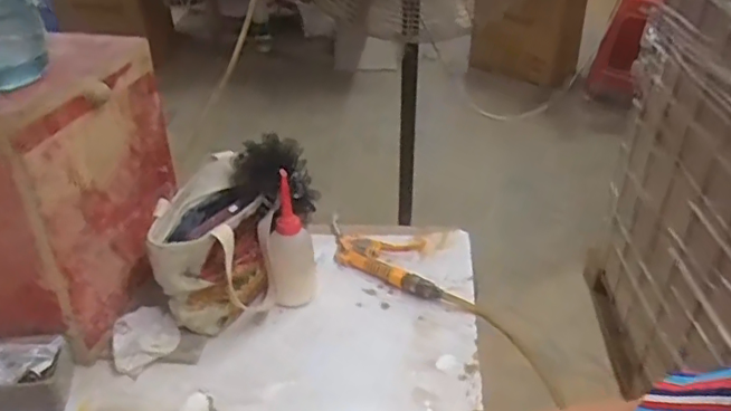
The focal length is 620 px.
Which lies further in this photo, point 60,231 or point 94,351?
point 94,351

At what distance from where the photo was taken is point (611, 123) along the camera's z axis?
2.564 meters

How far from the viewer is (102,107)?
0.673 metres

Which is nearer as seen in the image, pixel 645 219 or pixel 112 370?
pixel 112 370

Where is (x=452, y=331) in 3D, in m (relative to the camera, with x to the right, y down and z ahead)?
(0.104, 0.150, 0.744)

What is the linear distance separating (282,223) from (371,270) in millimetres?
155

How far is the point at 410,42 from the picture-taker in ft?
4.300

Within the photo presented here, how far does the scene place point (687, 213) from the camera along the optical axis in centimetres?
123.1

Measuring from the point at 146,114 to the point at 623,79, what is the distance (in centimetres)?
201.2

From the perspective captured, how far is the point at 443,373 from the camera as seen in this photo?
69.2 centimetres

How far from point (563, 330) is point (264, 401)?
4.552ft

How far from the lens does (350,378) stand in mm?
697

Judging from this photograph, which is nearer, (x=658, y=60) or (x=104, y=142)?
(x=104, y=142)

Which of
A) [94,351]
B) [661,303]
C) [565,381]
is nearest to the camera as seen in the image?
[94,351]

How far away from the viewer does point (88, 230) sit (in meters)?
0.685

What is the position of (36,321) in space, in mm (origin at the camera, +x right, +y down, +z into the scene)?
(-362, 127, 685)

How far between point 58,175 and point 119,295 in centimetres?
18.3

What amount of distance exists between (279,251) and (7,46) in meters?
0.363

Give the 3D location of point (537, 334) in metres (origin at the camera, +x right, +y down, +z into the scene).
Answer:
(0.460, 0.346, 1.670)

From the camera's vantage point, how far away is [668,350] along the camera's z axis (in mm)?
1257

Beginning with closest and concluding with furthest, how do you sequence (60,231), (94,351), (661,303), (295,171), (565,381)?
(60,231) → (94,351) → (295,171) → (661,303) → (565,381)

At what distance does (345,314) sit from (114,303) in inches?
10.91

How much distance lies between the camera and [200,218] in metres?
0.791
